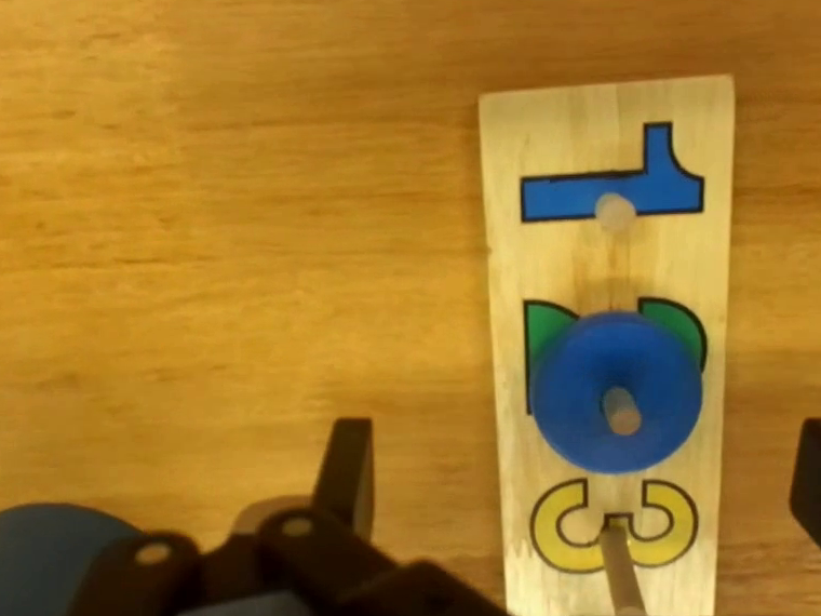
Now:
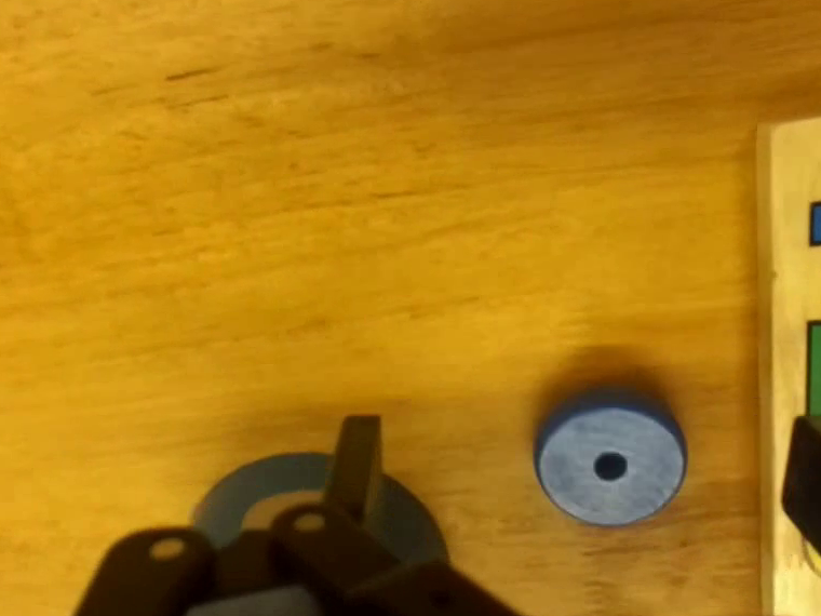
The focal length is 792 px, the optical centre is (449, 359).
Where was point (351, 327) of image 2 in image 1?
[101, 385]
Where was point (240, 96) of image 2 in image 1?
out of view
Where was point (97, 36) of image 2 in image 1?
out of view
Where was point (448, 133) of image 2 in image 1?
[191, 207]
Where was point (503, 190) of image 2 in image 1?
[246, 265]
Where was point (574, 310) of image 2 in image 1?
[317, 385]
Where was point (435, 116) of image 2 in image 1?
[177, 189]
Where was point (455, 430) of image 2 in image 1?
[205, 491]
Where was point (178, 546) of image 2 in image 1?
on the gripper
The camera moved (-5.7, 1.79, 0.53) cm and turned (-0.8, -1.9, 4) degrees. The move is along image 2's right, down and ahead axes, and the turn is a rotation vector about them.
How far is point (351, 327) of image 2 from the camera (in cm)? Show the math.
Same point in image 1: (101, 385)
Lens distortion: small
Without the rotation = (101, 385) rotated by (0.8, 1.9, -4) degrees = (134, 397)
Disparity in x = 134 - 351 = -217 px
Pixels from centre = 134 - 449 = -315 px
Depth = (focal length × move right - pixels from centre × move ahead) / disparity = (792 × (-5.7) - (-315) × 0.53) / (-217) = (-4514.4 - (-166.95)) / (-217) = -4347.45 / (-217) = 20.0 cm
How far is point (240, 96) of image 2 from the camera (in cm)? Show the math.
Same point in image 1: out of view, so can't triangulate
Depth by eye ≈ 18.3 cm
